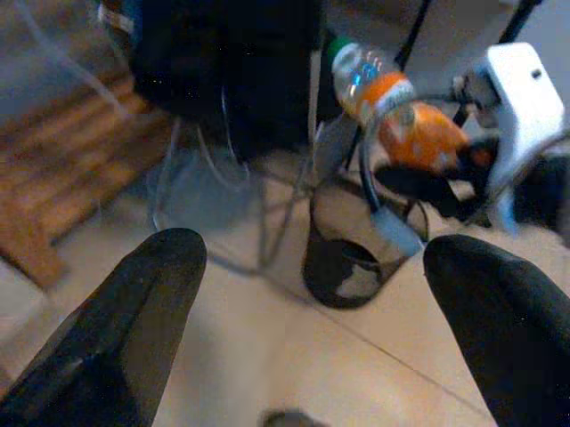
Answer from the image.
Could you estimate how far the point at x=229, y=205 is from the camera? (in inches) Roughly 39.7 inches.
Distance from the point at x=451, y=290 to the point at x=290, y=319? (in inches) They're about 31.7 inches apart.
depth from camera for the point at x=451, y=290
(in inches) 3.5 inches, roughly.
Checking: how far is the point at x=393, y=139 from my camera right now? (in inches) Its depth is about 11.8 inches.
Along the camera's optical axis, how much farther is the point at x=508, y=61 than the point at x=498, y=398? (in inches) Around 5.3 inches deeper.
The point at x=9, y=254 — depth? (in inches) The depth is 28.2 inches.
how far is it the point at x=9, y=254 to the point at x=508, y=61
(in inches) I get 34.4 inches.
